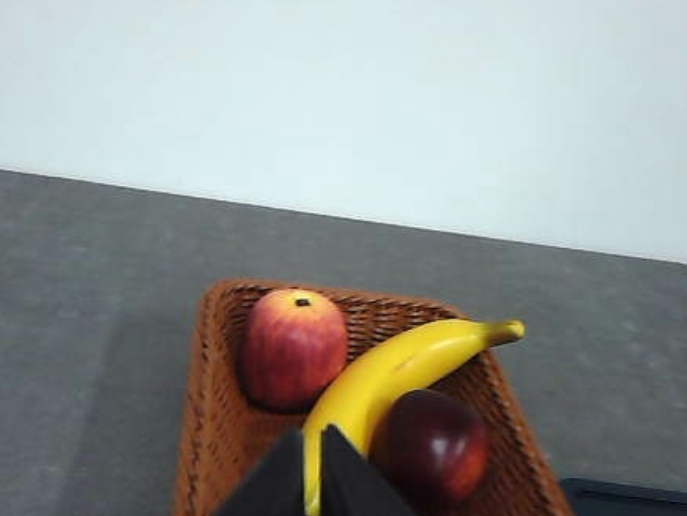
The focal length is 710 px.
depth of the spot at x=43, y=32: 66.0 centimeters.
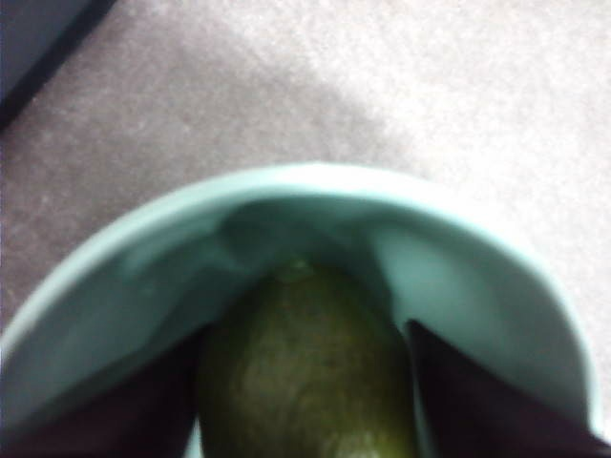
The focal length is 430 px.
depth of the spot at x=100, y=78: 11.6 centimeters.
